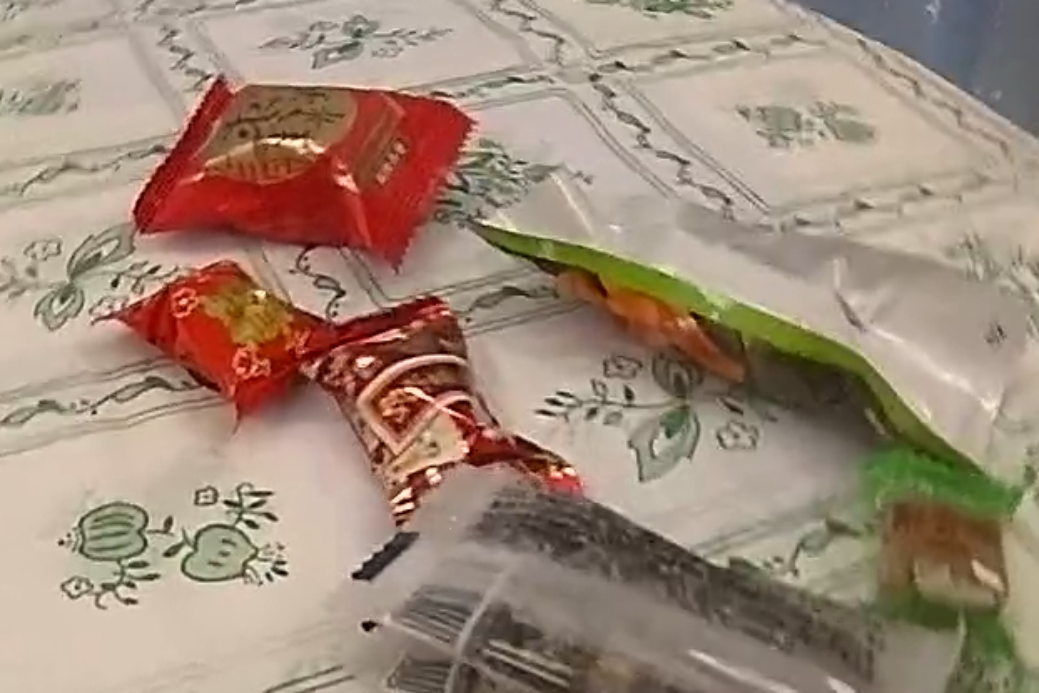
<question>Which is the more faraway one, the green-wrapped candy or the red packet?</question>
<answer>the red packet</answer>
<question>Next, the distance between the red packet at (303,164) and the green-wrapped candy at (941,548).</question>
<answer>15.2 centimeters</answer>
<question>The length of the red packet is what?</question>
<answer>6.5 centimeters</answer>
